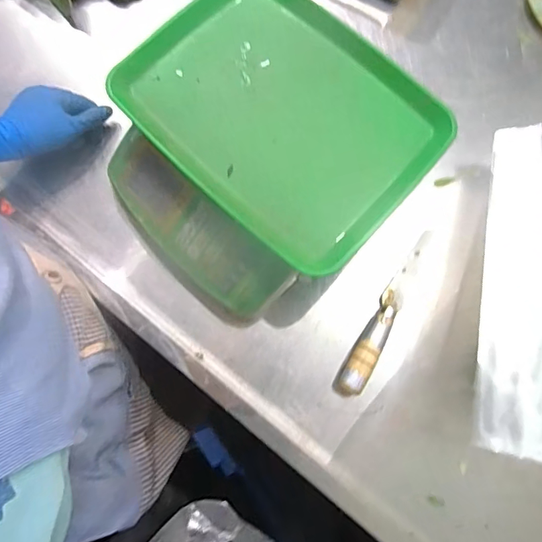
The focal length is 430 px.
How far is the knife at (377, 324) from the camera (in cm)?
46.2
